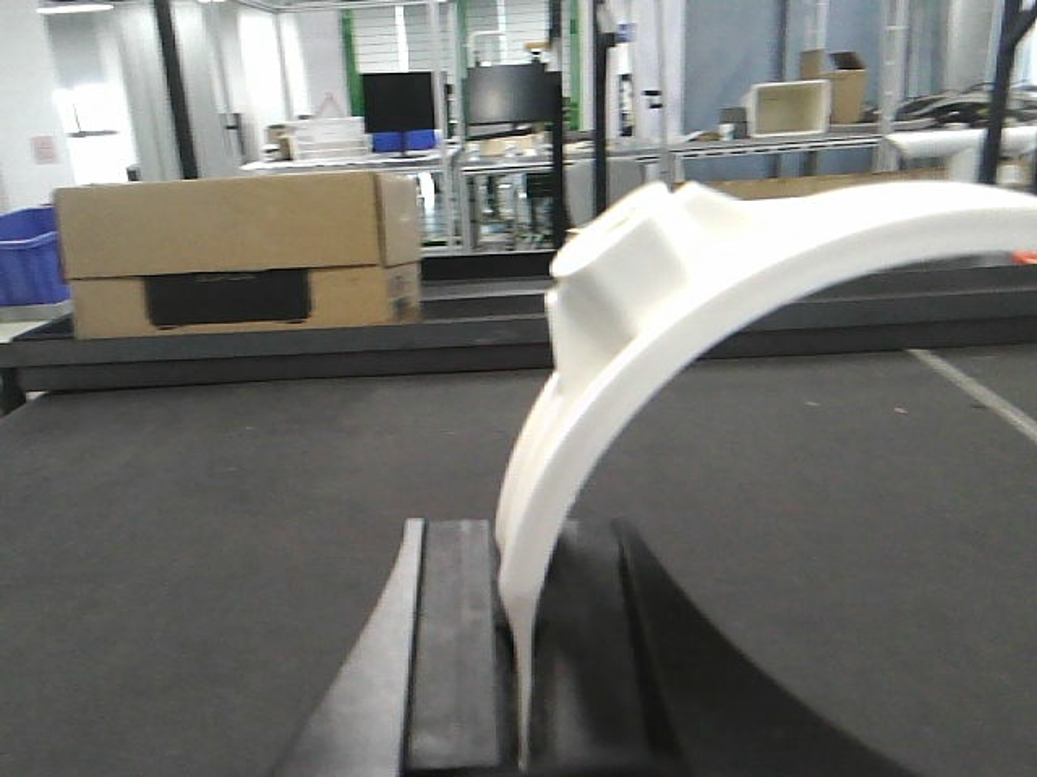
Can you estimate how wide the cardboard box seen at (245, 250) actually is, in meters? 0.221 meters
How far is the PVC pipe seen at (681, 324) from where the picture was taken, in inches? 3.3 inches
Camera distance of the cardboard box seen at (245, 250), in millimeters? 1151 millimeters
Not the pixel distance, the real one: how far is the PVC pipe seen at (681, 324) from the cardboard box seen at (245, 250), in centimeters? 115.0 centimeters
